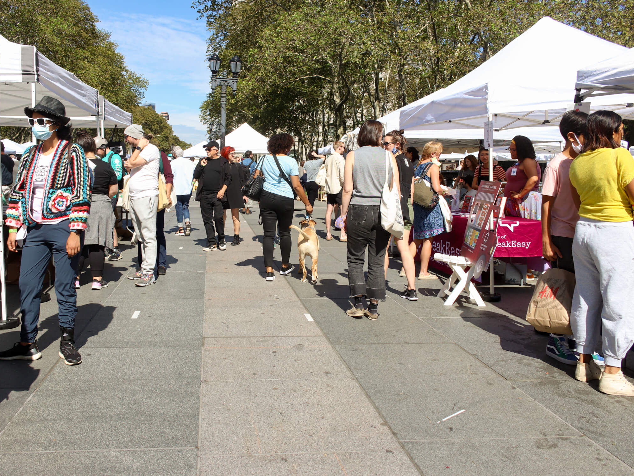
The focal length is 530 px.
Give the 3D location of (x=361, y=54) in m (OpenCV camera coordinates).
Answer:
(1.96, -8.04, 23.36)

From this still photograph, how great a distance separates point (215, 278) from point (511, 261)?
4040 mm

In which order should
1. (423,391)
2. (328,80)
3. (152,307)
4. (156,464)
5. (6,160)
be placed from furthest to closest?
(328,80) → (6,160) → (152,307) → (423,391) → (156,464)

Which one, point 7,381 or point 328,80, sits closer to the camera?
point 7,381

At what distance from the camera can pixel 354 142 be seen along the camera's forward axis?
12.1m

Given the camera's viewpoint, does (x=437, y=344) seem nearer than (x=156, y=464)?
No

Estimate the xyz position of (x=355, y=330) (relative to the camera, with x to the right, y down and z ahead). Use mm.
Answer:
(371, 886, 5104)

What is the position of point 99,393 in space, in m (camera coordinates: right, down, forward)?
(-1.44, 1.03, 3.51)

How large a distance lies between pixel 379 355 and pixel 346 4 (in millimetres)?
21709

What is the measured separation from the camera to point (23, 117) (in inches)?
505

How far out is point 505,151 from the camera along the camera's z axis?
24111 mm

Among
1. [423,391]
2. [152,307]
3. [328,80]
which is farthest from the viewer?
[328,80]

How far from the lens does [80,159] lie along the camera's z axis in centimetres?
404

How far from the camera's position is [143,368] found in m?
3.98

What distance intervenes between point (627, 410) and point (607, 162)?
1.63 meters

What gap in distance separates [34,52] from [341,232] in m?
7.28

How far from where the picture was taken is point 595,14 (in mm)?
18540

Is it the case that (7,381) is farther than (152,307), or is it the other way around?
(152,307)

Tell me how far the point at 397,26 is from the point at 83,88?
1767 centimetres

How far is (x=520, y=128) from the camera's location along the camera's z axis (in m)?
12.9

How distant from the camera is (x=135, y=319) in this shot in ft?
17.4

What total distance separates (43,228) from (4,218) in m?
2.63

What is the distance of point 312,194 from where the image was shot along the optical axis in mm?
13906
